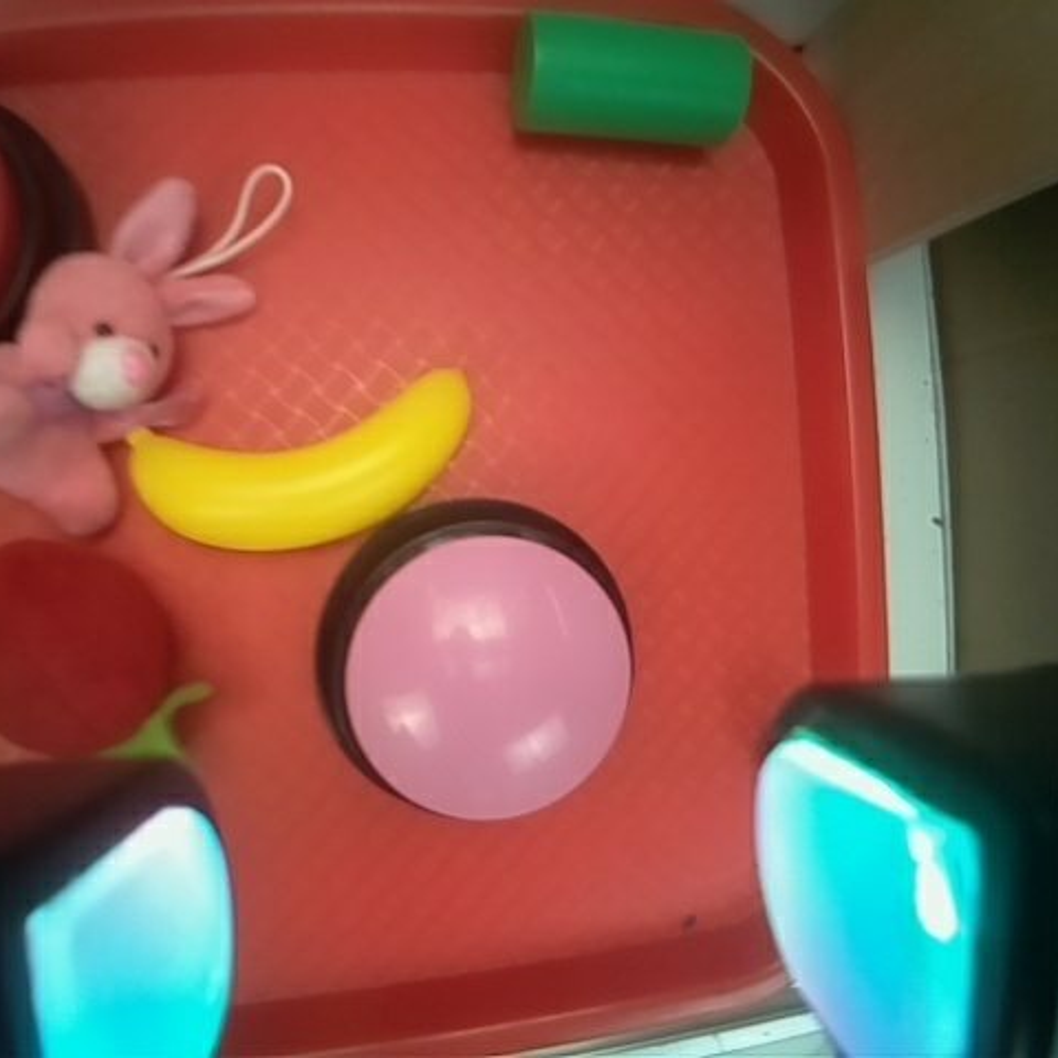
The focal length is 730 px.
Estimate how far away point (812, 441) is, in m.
0.213
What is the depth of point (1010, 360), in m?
0.208
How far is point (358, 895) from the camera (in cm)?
19.9
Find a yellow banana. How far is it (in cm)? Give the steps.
Pixel: (300, 497)
Edge pixels: (143, 504), (461, 440)
Size in pixels = sqrt((461 - 143)**2 + (504 - 440)**2) = 324 px
True size ~ 7.8 cm
Depth = focal length * true size / size in pixels = 730 * 7.8 / 324 = 17.6 cm
